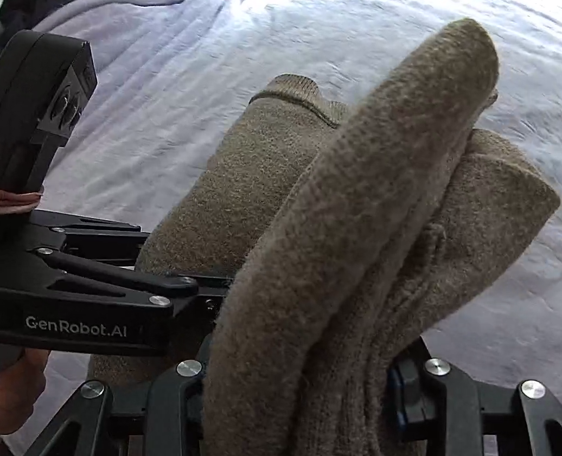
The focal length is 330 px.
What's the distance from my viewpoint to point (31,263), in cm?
10.1 cm
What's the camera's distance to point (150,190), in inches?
15.1 in
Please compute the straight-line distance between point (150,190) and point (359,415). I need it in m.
0.369 m
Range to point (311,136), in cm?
17.4 cm
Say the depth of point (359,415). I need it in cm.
7.5 cm
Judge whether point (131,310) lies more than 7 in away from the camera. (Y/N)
N
